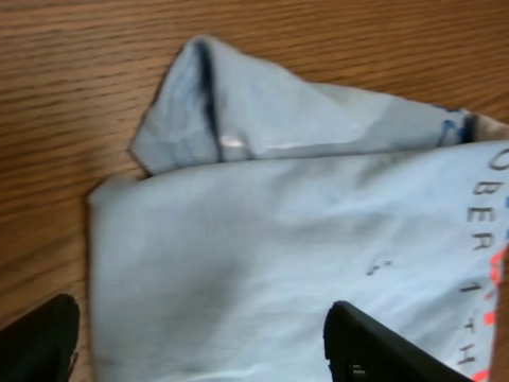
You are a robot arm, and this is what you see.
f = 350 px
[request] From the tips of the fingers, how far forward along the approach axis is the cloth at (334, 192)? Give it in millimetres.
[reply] 82 mm.
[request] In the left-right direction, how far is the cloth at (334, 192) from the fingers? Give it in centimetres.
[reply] Right: 6.5 cm.
